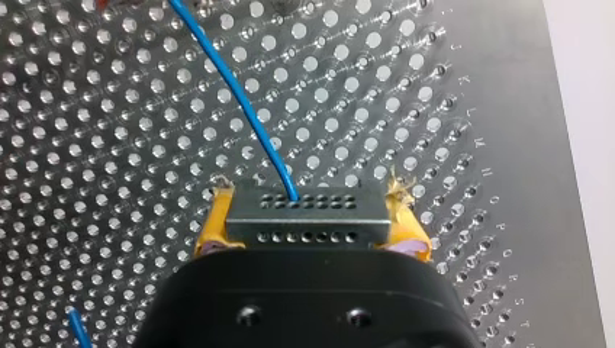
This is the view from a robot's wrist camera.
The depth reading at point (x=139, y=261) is three hundred thirty-seven millimetres.
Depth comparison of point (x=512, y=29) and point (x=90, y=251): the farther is point (x=90, y=251).
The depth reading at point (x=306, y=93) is two hundred seventy-four millimetres.
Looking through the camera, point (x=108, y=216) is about three hundred twenty-six millimetres away.
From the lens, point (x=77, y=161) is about three hundred fourteen millimetres away.
